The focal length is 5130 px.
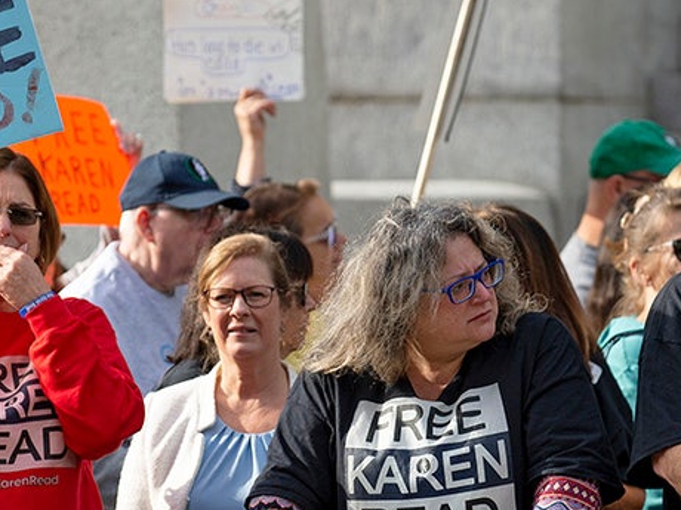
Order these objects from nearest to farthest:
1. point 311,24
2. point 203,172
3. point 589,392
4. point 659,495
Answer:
point 589,392, point 659,495, point 203,172, point 311,24

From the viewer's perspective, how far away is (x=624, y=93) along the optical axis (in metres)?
26.8

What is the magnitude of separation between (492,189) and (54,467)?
13622 millimetres

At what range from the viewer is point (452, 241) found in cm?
1116

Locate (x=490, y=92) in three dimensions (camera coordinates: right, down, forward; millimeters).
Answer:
(757, -820, 25848)

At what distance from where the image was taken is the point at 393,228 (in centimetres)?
1134

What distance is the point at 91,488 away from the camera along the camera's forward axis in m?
12.1

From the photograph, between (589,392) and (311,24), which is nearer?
(589,392)

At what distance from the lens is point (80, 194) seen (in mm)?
18117

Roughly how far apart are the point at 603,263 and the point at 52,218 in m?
3.98

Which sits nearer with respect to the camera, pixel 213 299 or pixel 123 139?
pixel 213 299

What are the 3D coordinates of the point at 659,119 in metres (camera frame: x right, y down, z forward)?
(1.69, -0.72, 27.19)

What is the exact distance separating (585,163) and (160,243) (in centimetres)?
1061

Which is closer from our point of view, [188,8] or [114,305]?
[114,305]

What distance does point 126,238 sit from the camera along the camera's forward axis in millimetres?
15871

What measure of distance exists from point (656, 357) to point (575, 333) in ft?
6.72

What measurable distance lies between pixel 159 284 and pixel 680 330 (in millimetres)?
4889

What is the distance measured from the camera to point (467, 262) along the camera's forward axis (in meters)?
11.1

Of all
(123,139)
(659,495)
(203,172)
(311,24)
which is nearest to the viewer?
(659,495)

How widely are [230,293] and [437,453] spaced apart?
1636 mm

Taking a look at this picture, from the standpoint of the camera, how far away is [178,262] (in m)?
15.7

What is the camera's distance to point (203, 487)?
40.0 ft

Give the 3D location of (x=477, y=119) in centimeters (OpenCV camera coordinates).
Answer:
(69, -69, 2588)
